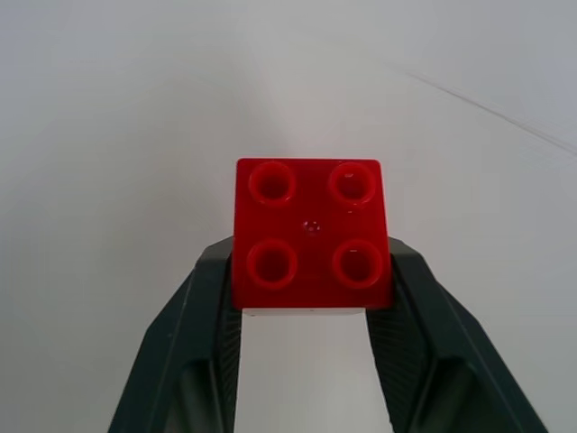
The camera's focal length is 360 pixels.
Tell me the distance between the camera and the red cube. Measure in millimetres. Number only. 72
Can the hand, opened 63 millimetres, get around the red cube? Yes
